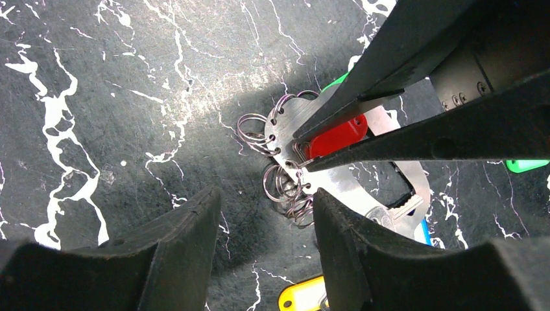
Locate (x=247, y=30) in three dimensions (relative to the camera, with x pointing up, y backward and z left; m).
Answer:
(0.080, -0.175, 0.014)

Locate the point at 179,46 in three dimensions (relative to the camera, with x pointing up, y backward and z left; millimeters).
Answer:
(66, -165, 53)

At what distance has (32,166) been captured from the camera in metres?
0.149

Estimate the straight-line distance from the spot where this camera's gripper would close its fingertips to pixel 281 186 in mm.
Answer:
33

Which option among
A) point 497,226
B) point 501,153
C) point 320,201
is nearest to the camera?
point 501,153

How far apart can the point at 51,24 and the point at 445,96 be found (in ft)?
0.677

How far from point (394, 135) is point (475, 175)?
0.168 m

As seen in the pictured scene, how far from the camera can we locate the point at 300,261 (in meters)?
0.190

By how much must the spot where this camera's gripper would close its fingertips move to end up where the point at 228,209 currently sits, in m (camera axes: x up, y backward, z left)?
(-0.015, -0.027, 0.024)

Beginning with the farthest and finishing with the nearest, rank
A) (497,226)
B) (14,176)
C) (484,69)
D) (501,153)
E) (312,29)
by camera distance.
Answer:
(497,226) > (312,29) > (14,176) > (484,69) > (501,153)

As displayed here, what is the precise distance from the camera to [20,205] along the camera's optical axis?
0.148 metres

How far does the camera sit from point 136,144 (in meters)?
0.161

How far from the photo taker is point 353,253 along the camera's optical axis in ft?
0.248

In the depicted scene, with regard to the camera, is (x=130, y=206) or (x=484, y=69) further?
(x=130, y=206)

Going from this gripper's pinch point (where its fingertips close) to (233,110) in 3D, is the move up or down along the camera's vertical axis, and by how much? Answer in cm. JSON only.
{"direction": "up", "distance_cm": 4.7}

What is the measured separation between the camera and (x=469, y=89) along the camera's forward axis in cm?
11.1

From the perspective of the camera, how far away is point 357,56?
0.637 feet

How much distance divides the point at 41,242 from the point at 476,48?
0.220 m

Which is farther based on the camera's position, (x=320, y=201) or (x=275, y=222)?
(x=275, y=222)

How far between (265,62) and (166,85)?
0.062 m

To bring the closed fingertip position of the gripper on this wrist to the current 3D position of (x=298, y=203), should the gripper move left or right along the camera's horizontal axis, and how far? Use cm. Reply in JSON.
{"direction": "right", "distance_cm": 2.1}

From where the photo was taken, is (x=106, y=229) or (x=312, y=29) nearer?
(x=106, y=229)

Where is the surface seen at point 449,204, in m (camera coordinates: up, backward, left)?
(-0.036, -0.219, -0.142)

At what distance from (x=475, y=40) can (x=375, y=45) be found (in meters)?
0.032

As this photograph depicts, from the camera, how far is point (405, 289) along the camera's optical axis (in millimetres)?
53

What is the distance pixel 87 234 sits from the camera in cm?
15.7

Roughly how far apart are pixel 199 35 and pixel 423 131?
0.135 meters
